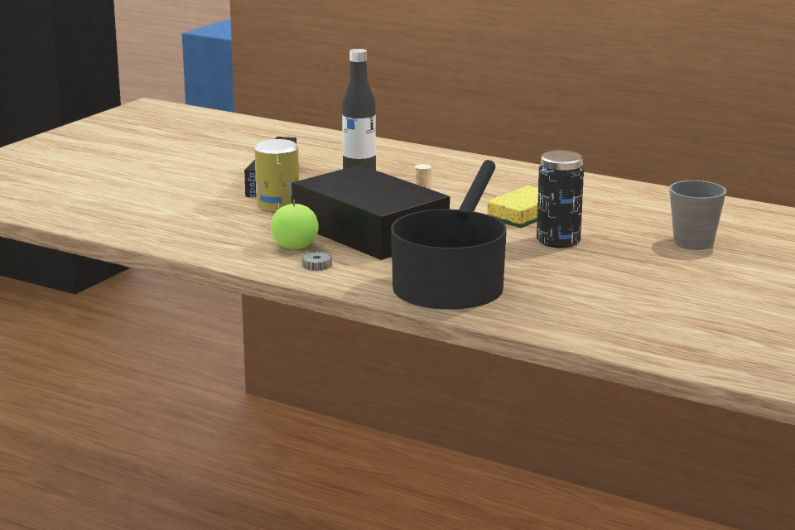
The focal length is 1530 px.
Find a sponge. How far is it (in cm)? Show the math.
Pixel: (515, 207)
Opposite edges: (487, 206), (537, 206)
Span in the image = 537 - 487 = 50 px
Physical span ≈ 8.4 cm
Distance from the camera = focal length · physical span / span in the image = 1530 · 8.4 / 50 = 257.0 cm
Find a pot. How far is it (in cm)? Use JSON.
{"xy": [450, 267], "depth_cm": 218.6}
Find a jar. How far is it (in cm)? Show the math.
Pixel: (560, 199)
Opposite edges: (558, 247), (561, 151)
Span in the image = √((561 - 558)² + (247 - 151)²) = 96 px
Physical span ≈ 15.2 cm
Distance from the camera = focal length · physical span / span in the image = 1530 · 15.2 / 96 = 242.2 cm
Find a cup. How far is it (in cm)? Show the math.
Pixel: (696, 213)
Opposite edges: (672, 215), (720, 215)
Span in the image = 720 - 672 = 48 px
Physical span ≈ 7.5 cm
Distance from the camera = focal length · physical span / span in the image = 1530 · 7.5 / 48 = 239.1 cm
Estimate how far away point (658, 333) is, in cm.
213.2
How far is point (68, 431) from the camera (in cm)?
369.9
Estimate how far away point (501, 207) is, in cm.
254.7
